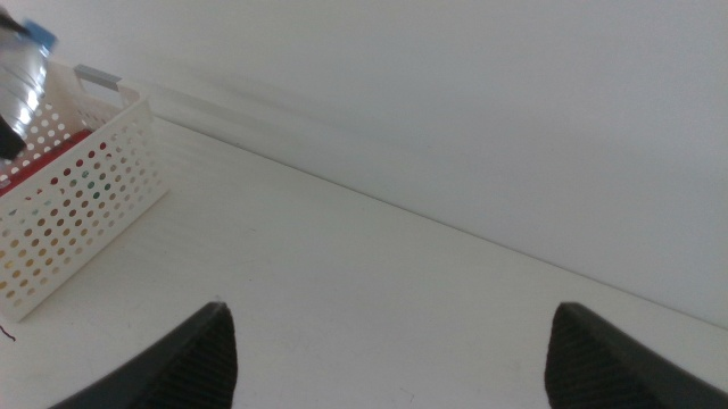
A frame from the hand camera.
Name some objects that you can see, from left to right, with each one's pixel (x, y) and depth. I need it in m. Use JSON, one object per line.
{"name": "red object", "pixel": [24, 173], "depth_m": 0.655}
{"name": "white perforated plastic basket", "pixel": [55, 220], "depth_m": 0.527}

